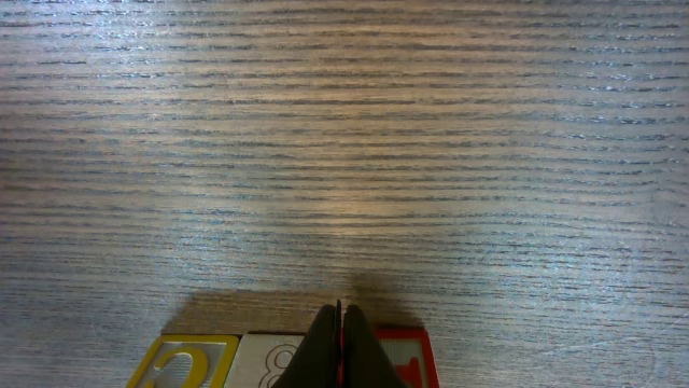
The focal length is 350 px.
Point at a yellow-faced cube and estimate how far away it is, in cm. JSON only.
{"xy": [187, 360], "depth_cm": 10.9}
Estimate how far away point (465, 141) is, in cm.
8.3
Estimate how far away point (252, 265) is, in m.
0.10
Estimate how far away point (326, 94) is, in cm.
7.9
